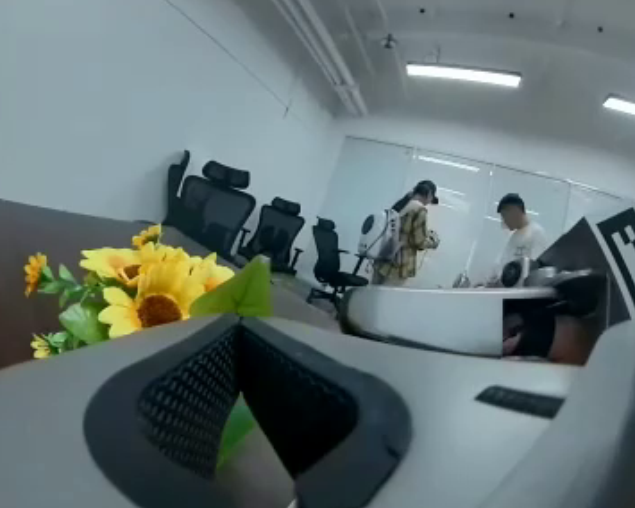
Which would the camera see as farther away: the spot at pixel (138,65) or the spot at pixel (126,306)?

the spot at pixel (138,65)

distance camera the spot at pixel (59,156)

41 inches

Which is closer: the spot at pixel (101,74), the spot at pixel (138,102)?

the spot at pixel (101,74)

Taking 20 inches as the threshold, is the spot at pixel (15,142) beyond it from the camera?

yep

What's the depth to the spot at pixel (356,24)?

108 inches

